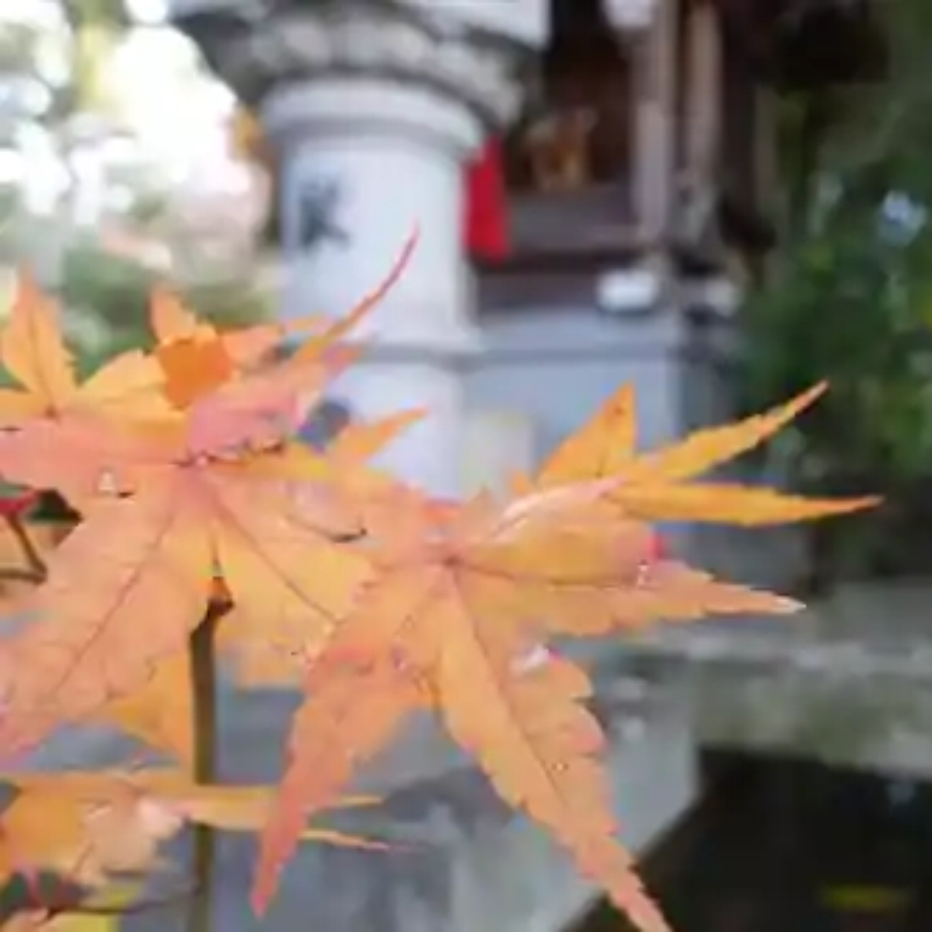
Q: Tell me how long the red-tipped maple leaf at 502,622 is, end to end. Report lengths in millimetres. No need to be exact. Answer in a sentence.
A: Measured end to end, the red-tipped maple leaf at 502,622 is approximately 75 millimetres.
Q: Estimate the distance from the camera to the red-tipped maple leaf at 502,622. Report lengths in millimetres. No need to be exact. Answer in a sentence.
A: From where the picture was taken, the red-tipped maple leaf at 502,622 is about 251 millimetres away.
